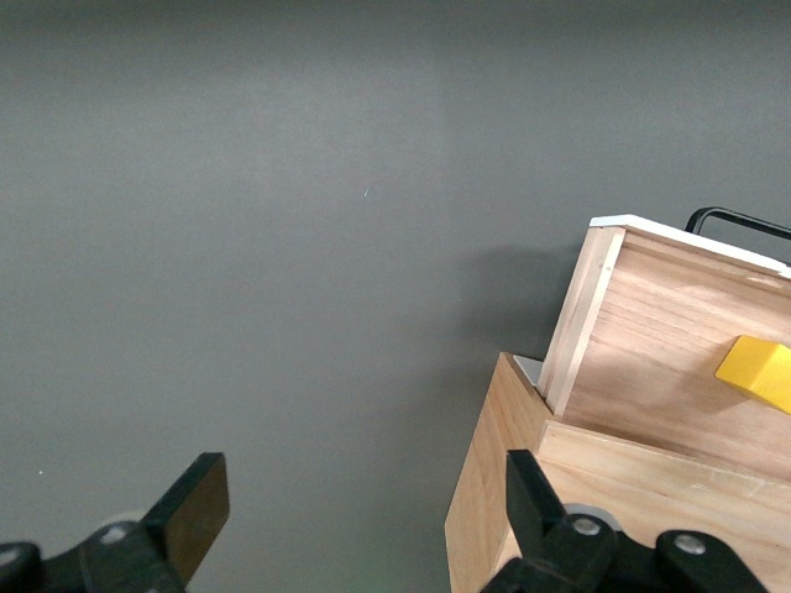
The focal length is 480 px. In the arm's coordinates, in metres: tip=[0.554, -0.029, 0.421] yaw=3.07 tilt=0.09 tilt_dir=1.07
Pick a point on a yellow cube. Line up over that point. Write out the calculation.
Yellow cube: at (757, 367)
Where the gripper would land: (403, 293)
Offset right in the image ≈ 0.321 m
Offset up in the image ≈ -0.047 m
Image right, in the arm's axes = (cos(yaw), sin(yaw)) = (cos(3.07), sin(3.07)) = (-0.997, 0.072)
Image up, in the arm's axes = (-sin(yaw), cos(yaw)) = (-0.072, -0.997)
Move = offset right × image right + offset up × image up = 0.321 × (-0.997, 0.072) + (-0.047) × (-0.072, -0.997) = (-0.317, 0.070) m
Target = tip + move = (0.554, -0.029) + (-0.317, 0.070) = (0.237, 0.041) m
Length of the move = √((-0.317)² + 0.070²) = 0.325 m
Already lined up (within 0.02 m)? 0.325 ≥ 0.02, so no
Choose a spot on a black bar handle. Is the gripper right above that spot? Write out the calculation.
Black bar handle: at (748, 221)
Where the gripper would land: (403, 293)
Offset right in the image ≈ 0.318 m
Offset up in the image ≈ 0.082 m
Image right, in the arm's axes = (cos(yaw), sin(yaw)) = (cos(3.07), sin(3.07)) = (-0.997, 0.072)
Image up, in the arm's axes = (-sin(yaw), cos(yaw)) = (-0.072, -0.997)
Move = offset right × image right + offset up × image up = 0.318 × (-0.997, 0.072) + 0.082 × (-0.072, -0.997) = (-0.323, -0.059) m
Target = tip + move = (0.554, -0.029) + (-0.323, -0.059) = (0.231, -0.088) m
Length of the move = √((-0.323)² + (-0.059)²) = 0.328 m
Lined up (within 0.02 m)? 0.328 ≥ 0.02, so no
